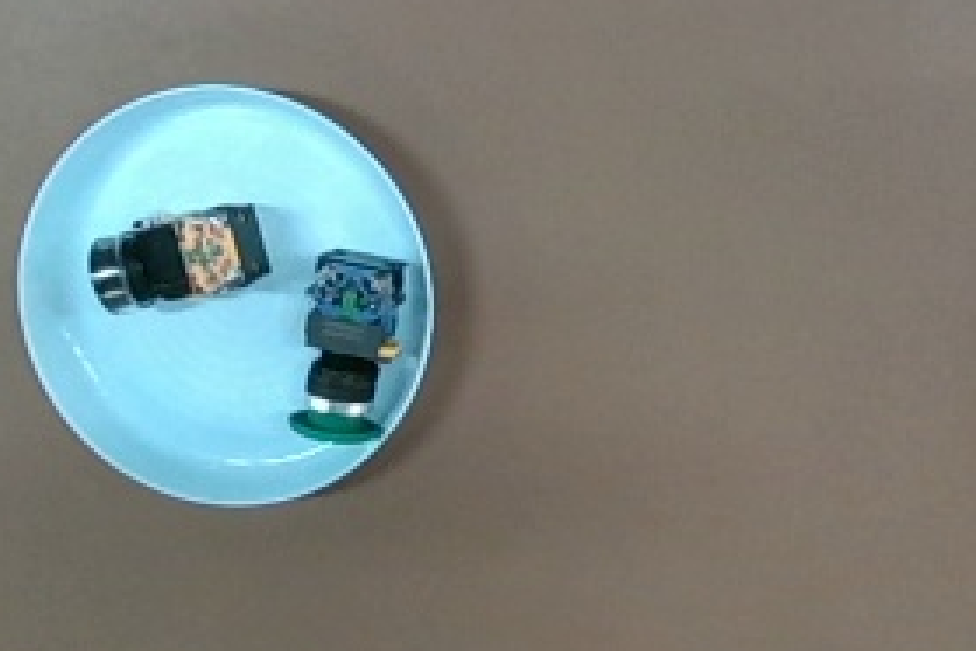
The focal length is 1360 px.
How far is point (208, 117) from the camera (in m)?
0.591
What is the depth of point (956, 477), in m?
0.584
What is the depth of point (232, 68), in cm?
59.1
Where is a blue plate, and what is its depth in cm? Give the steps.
Pixel: (176, 393)
Edge pixels: (19, 294), (432, 294)
Size in the image = 432 - 19 = 413 px
Actual size ≈ 18.4 cm
Depth = focal length * actual size / size in the image = 1360 * 18.4 / 413 = 60.6 cm
